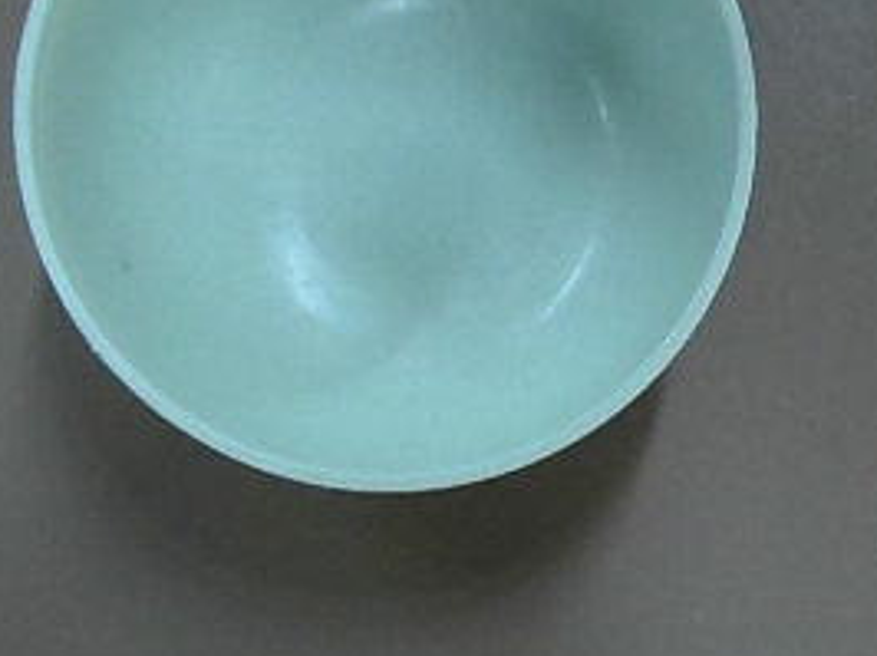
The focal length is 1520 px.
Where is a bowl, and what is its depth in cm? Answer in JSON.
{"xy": [387, 103], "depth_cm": 32.9}
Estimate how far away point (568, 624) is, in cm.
33.6
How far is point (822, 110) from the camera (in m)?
0.34
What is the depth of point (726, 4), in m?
0.28
